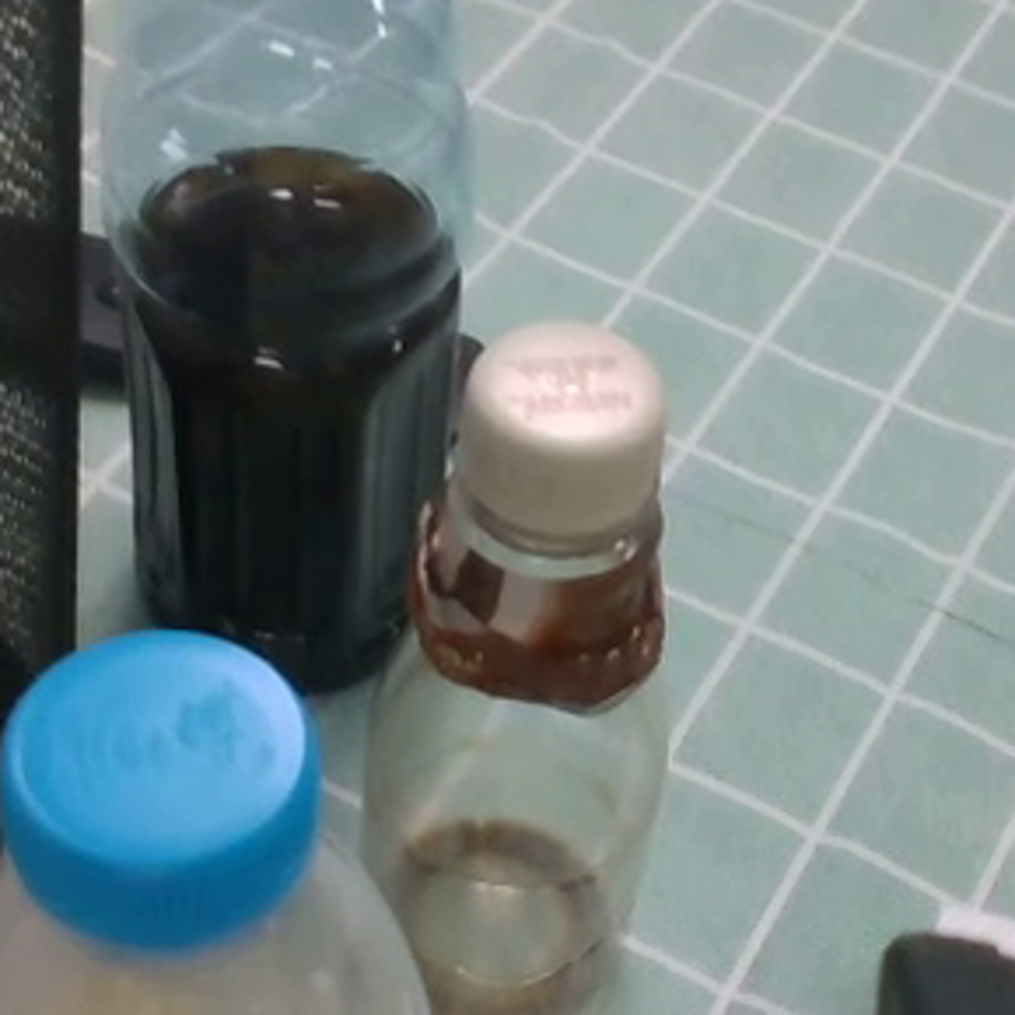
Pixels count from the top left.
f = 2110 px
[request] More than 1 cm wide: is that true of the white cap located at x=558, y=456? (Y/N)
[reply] Y
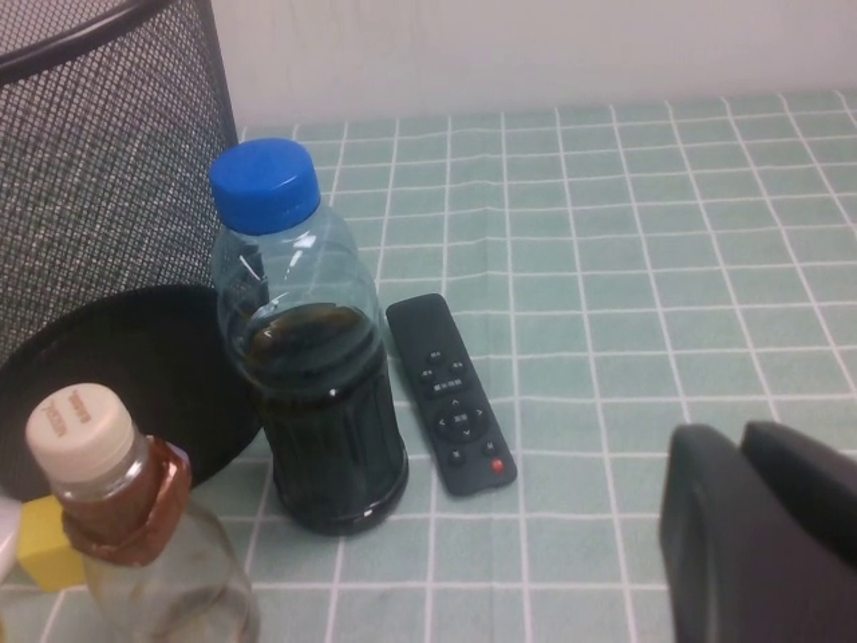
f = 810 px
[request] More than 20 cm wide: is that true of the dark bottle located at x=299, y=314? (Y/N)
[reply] N
